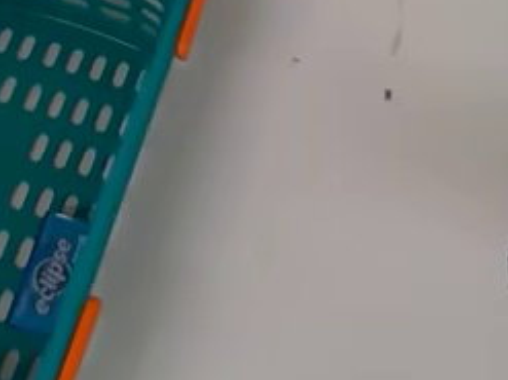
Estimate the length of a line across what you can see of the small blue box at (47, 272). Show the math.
Actual span ≈ 7.4 cm
Edges: (27, 329), (67, 219)
Apparent span = √((67 - 27)² + (329 - 219)²) = 117 px
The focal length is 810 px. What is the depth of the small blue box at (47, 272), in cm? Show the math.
Depth = focal length × actual span / apparent span = 810 × 7.4 / 117 = 51.2 cm
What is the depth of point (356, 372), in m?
0.413
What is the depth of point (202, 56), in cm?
47.2
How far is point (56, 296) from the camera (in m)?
0.514
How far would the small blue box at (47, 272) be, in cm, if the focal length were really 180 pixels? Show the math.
Depth = focal length × actual span / apparent span = 180 × 7.4 / 117 = 11.4 cm
